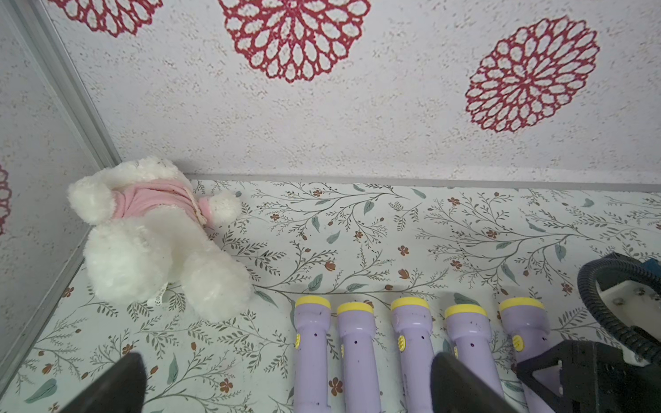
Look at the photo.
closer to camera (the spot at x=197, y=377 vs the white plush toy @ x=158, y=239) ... The white plush toy @ x=158, y=239.
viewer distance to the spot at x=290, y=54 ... 44.0 cm.
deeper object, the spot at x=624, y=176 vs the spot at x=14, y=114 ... The spot at x=624, y=176.
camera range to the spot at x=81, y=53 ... 42.5 cm.
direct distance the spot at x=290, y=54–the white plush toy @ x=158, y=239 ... 31.5 cm.
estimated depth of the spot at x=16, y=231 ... 38.0 cm.
